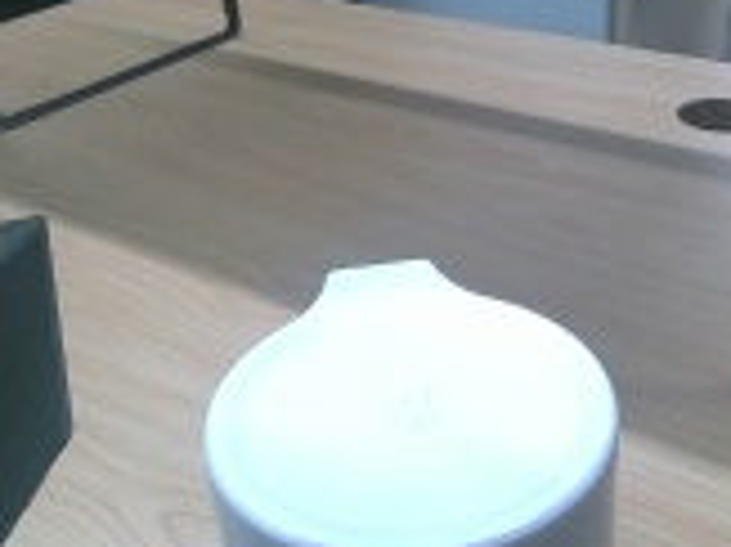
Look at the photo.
the container near (410, 522) distance to camera (cm) ... 14.0
distance camera to the surface at (244, 481) (cm) ... 14.8
true distance the surface at (262, 311) to the container near (410, 522) (cm) ... 35.0
the surface at (352, 446) or the surface at (298, 208) nearer camera ... surface at (352, 446)
